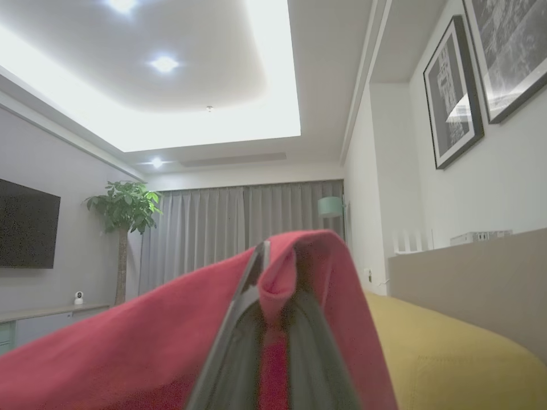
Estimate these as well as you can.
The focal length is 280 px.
the point at (311, 83) z distance from camera: 2.5 m
the point at (182, 195) depth: 4.3 m
larger camera distance the point at (29, 234) or the point at (535, 235): The point at (29, 234)
